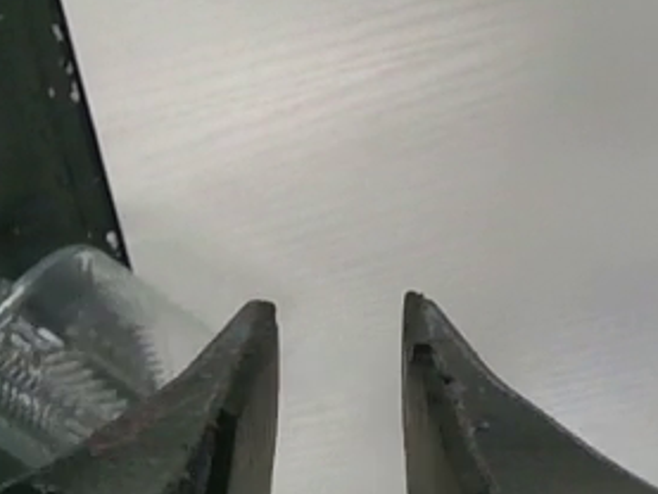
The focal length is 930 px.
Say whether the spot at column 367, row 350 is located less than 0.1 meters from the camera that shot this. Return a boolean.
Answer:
False
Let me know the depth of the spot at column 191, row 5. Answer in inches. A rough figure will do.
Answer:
13 inches.
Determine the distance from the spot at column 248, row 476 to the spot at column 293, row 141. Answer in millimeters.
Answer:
223 millimeters.
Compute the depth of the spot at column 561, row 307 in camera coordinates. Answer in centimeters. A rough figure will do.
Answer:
31 centimeters.
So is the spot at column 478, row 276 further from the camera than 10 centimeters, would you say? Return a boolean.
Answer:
True
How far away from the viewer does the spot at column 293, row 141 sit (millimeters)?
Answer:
324 millimeters.
